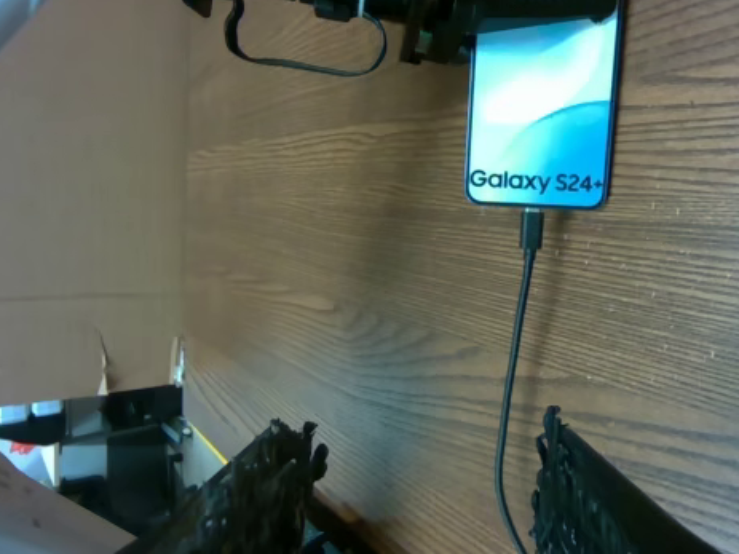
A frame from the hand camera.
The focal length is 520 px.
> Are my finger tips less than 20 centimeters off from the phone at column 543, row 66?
no
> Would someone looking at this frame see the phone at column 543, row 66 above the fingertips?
yes
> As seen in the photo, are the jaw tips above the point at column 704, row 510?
yes
